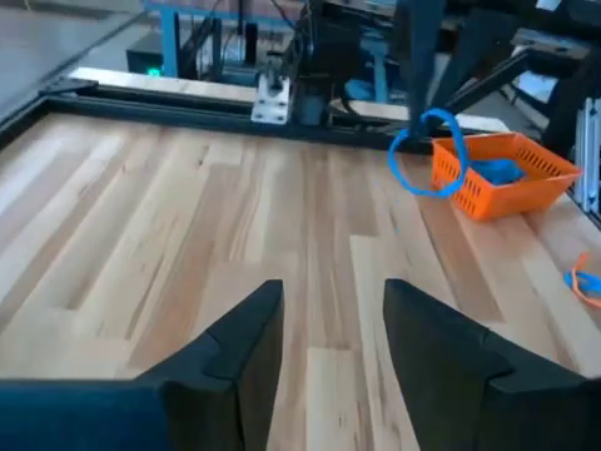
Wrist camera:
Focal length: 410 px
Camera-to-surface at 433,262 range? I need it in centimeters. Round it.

40

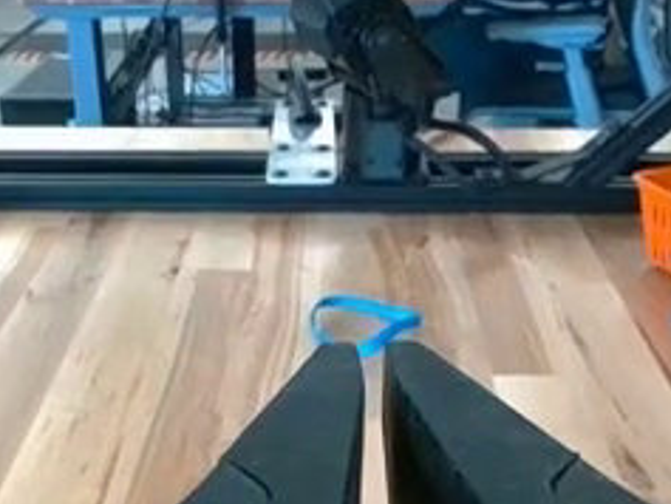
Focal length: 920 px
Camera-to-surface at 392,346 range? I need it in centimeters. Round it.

11

